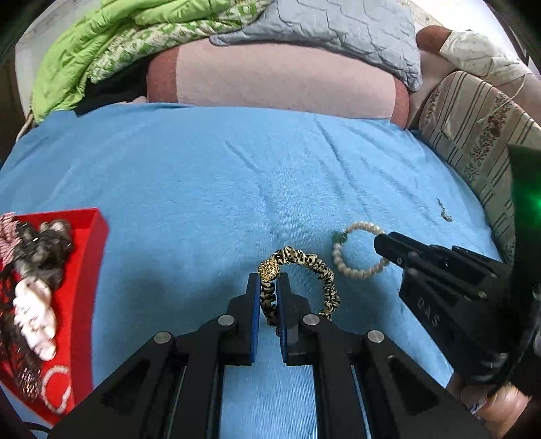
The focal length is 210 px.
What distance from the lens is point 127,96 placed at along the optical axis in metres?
0.395

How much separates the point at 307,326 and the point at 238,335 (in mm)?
28

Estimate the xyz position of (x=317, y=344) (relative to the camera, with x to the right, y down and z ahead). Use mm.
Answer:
(18, 44, 67)

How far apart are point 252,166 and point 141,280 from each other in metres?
0.206

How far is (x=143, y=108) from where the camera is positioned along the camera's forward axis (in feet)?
1.220

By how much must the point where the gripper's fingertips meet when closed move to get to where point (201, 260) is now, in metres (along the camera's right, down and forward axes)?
(-0.065, -0.002, 0.061)

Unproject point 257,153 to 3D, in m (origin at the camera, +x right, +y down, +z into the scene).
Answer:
(-0.018, -0.112, 0.309)

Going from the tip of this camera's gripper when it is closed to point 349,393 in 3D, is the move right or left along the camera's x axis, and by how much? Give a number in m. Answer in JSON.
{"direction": "right", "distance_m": 0.024}

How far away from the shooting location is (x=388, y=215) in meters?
0.267

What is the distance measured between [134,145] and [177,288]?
0.900ft

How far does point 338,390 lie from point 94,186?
0.345 metres

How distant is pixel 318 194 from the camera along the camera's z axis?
0.894 feet

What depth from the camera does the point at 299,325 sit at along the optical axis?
0.078 m

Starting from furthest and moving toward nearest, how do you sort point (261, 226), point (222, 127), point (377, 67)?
1. point (377, 67)
2. point (222, 127)
3. point (261, 226)

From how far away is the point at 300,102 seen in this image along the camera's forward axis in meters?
0.464

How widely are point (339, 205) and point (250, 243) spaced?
13.2 centimetres

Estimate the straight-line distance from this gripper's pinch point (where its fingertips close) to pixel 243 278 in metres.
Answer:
0.063

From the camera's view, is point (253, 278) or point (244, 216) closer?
point (253, 278)

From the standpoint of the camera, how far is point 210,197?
0.241 m

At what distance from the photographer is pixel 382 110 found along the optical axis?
1.592 feet

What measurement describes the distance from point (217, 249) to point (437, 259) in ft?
0.646

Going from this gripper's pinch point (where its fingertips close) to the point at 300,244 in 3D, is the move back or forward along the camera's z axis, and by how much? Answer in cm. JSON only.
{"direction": "forward", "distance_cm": 8.9}

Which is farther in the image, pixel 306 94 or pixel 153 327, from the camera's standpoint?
pixel 306 94

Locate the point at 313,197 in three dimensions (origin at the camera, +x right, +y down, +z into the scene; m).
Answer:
(0.059, -0.037, 0.266)

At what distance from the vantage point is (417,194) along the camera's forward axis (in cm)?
31.1

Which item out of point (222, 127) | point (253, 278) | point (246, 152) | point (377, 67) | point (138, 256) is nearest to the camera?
point (253, 278)

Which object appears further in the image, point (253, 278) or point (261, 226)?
point (261, 226)
